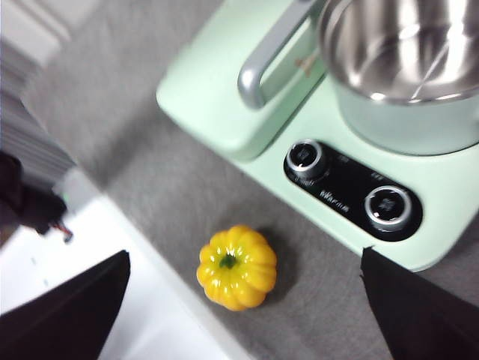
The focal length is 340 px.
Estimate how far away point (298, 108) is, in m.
0.356
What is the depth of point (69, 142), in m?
0.590
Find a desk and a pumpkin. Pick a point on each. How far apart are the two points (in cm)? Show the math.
Desk: at (188, 180), depth: about 45.3 cm
Pumpkin: at (238, 268), depth: about 31.9 cm
Difference across the image: about 10.8 cm
Depth difference = 45.3 - 31.9 = 13.4 cm
Total distance = sqrt(difference across the image^2 + depth difference^2) = sqrt(10.8^2 + 13.4^2) = 17.2 cm
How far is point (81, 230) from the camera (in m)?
0.499
